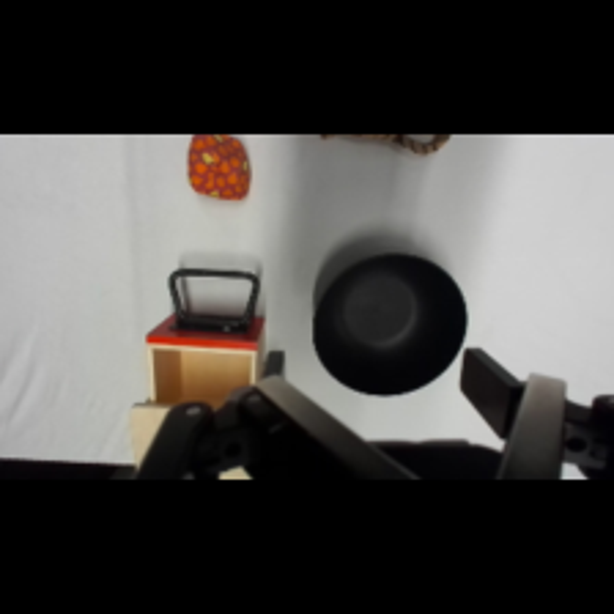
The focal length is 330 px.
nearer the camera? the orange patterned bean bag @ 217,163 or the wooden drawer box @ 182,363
The orange patterned bean bag
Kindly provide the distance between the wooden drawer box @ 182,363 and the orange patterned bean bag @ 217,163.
0.260 metres
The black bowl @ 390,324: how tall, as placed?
0.063 metres
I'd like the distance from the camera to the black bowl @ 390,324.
0.434 metres
